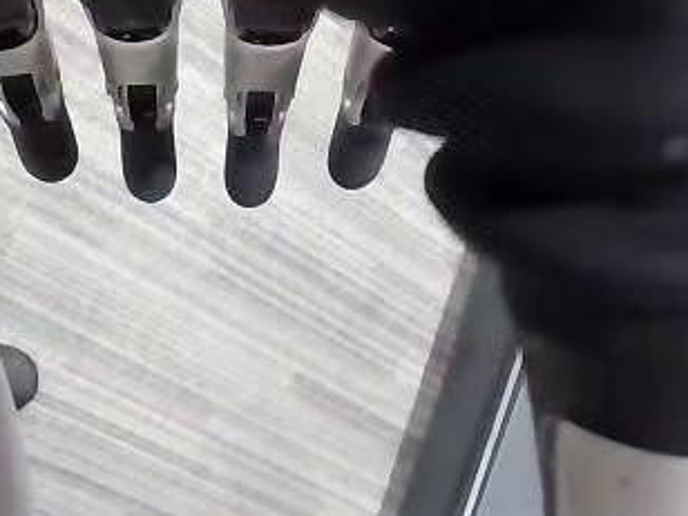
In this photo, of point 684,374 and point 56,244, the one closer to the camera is point 684,374.
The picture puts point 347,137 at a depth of 17 cm.
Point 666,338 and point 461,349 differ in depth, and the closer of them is point 666,338.
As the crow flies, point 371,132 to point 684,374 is 10 cm.
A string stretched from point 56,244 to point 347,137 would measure 43 cm.
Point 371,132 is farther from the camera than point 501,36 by 10 cm.
